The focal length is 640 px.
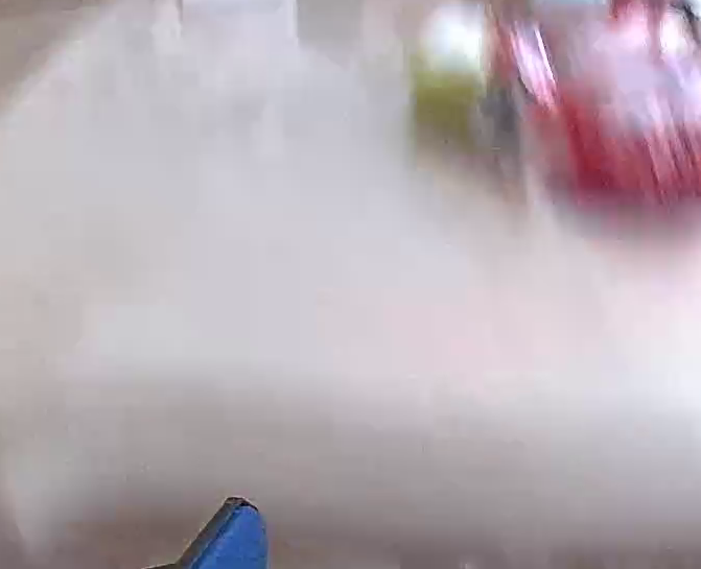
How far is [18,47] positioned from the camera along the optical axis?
2.161 m

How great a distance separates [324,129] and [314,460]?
169 millimetres

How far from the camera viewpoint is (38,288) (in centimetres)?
19.8

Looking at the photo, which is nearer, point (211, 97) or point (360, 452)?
point (360, 452)

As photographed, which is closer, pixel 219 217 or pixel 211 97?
pixel 219 217

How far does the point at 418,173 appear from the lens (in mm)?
250

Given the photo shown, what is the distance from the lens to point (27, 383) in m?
0.167

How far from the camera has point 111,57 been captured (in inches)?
14.53

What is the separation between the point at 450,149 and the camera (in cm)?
26.8

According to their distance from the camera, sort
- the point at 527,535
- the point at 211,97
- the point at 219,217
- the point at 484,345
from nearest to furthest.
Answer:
the point at 527,535 < the point at 484,345 < the point at 219,217 < the point at 211,97

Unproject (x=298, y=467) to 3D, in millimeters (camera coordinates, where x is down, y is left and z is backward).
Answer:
(44, 14, -155)

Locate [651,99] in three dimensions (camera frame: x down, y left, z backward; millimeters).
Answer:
(-74, -112, -222)

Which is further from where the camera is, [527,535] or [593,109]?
[593,109]

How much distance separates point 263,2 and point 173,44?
0.352 ft

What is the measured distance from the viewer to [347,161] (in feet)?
0.846

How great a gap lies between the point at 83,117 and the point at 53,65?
104mm

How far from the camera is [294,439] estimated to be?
0.156 meters

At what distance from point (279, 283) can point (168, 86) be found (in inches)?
7.29

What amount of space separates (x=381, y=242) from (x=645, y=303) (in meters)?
0.089

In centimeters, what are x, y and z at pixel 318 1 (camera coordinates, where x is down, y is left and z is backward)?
(-21.5, 3.4, -46.1)

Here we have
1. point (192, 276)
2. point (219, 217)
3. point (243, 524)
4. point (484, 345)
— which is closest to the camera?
point (243, 524)

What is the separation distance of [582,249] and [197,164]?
6.11 inches

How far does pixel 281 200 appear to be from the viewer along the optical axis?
0.769 ft
